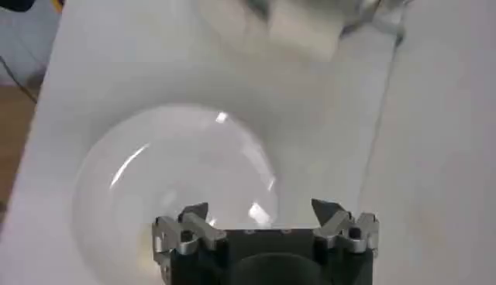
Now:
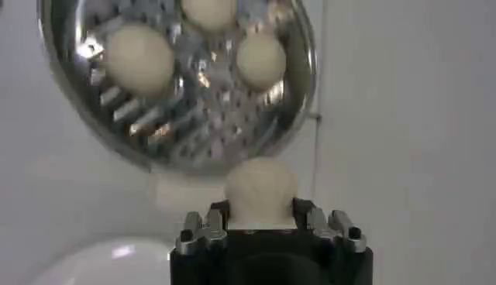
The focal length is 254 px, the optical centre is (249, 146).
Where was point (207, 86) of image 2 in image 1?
out of view
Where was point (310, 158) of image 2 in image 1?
[379, 88]
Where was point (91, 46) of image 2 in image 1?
out of view
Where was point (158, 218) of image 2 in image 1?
[228, 108]
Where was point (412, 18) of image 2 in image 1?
out of view
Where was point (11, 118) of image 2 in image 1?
out of view
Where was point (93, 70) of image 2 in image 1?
out of view
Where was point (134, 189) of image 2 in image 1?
[210, 73]
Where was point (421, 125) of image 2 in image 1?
out of view
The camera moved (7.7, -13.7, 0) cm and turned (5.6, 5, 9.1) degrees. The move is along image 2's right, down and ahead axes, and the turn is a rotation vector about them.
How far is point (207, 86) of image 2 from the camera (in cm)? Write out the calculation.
Match in image 1: out of view, so can't triangulate
Estimated depth ≈ 34.4 cm
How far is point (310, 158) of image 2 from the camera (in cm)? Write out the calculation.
Match in image 1: (379, 88)
Lens distortion: small
Corrected for the turn = (379, 88) rotated by (-5.6, -5, -9.1) degrees = (342, 98)
Parallax in y = 98 - 158 = -60 px
Pixels from centre = 98 - 146 = -48 px
Depth = (focal length × move down - pixels from centre × move ahead) / parallax = (254 × (-13.7) - (-48) × 0) / (-60) = (-3479.8 - 0) / (-60) = -3479.8 / (-60) = 58.0 cm
